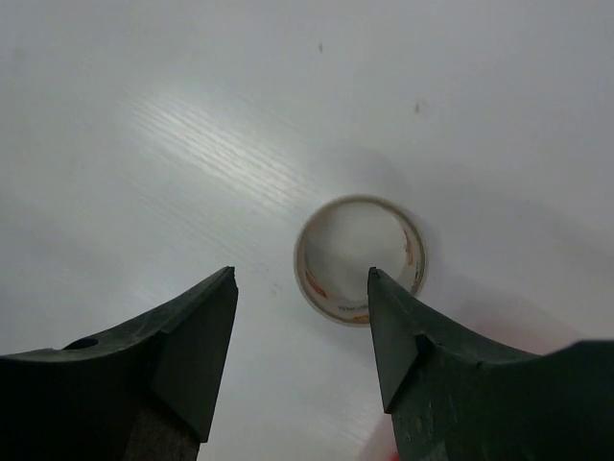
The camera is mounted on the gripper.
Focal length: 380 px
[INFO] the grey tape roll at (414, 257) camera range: 27.8 cm
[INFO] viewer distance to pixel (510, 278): 28.1 cm
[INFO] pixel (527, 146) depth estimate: 27.1 cm
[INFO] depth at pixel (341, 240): 28.1 cm
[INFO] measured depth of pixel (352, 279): 28.4 cm
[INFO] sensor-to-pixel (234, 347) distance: 29.6 cm
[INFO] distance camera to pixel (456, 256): 28.1 cm
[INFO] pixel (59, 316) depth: 30.0 cm
